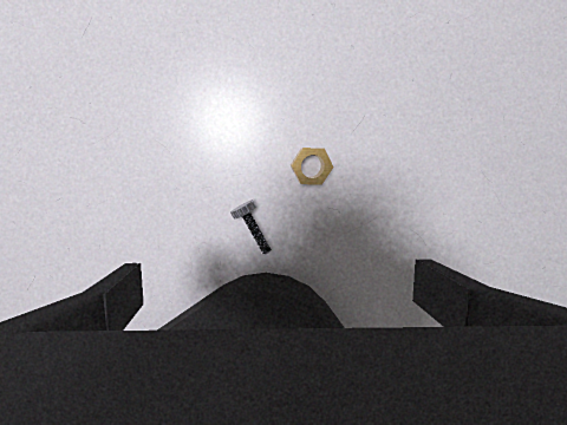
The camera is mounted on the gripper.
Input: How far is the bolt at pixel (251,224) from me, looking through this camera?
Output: Roughly 226 millimeters.
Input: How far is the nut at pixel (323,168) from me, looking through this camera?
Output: Roughly 224 millimeters.
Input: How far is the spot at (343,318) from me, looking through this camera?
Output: Roughly 258 millimeters.
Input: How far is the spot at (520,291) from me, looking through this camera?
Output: Roughly 263 millimeters.
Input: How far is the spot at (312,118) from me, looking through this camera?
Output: Roughly 227 millimeters.
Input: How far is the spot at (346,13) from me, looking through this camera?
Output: Roughly 216 millimeters.
